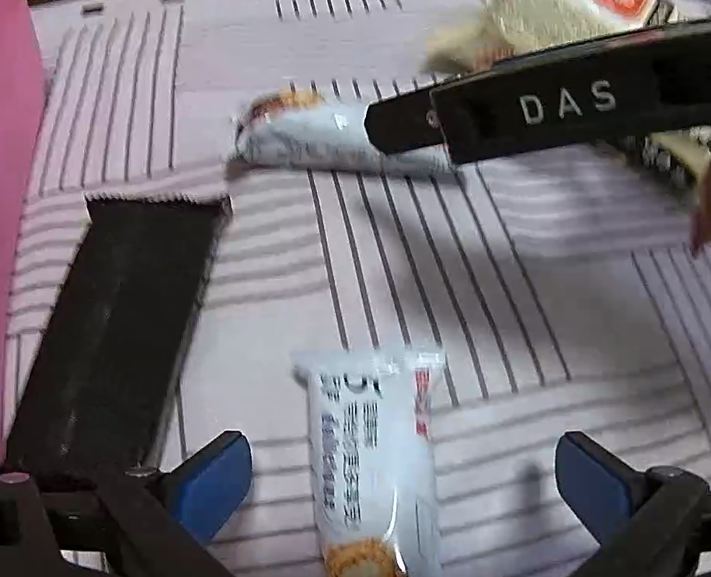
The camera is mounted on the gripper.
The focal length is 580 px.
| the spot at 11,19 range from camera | 213 mm |
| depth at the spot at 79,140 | 255 mm |
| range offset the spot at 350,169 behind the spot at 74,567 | 185 mm |
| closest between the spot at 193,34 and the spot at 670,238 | the spot at 670,238 |
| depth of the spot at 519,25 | 269 mm |
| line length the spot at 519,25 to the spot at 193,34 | 183 mm |
